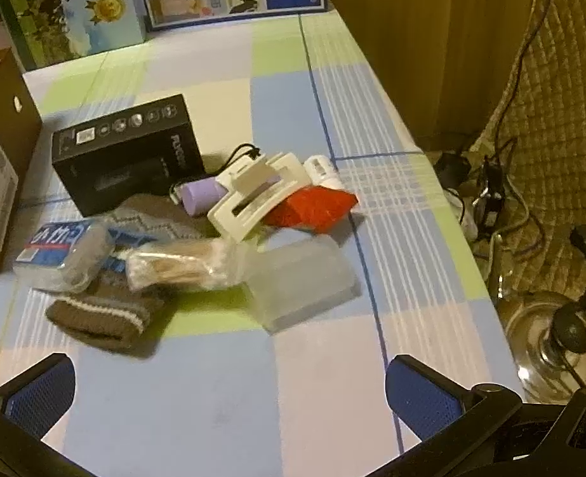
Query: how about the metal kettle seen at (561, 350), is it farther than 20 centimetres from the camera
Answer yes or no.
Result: yes
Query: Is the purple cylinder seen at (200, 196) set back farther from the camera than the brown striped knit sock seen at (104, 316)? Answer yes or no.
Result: yes
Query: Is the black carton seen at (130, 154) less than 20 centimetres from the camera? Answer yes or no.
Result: no
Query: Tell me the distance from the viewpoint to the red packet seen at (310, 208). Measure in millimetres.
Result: around 384 millimetres
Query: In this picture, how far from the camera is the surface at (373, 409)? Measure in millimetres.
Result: around 298 millimetres
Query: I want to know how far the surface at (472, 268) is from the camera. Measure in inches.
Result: around 14.6 inches
